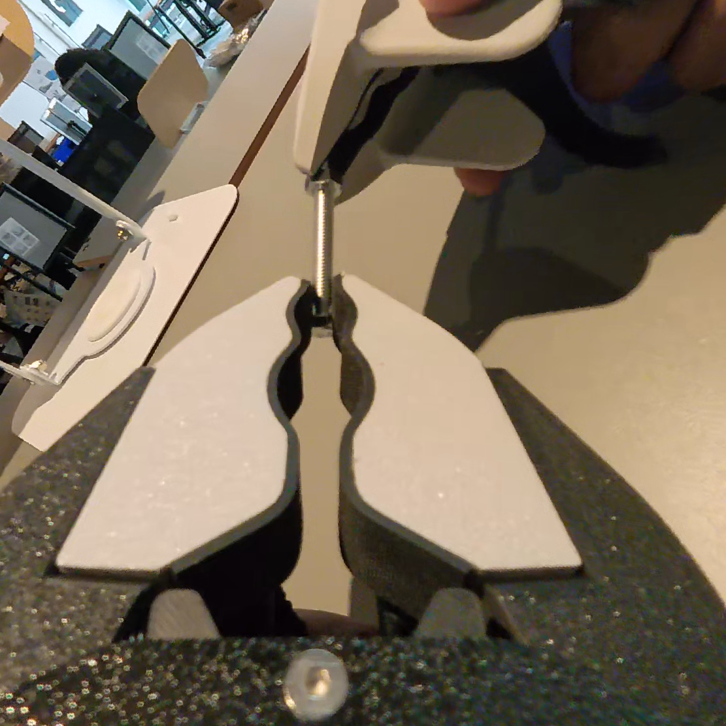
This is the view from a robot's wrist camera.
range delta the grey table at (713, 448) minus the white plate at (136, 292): -10in.
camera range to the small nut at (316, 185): 6in.
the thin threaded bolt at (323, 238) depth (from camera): 6in.
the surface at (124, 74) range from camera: 122in.
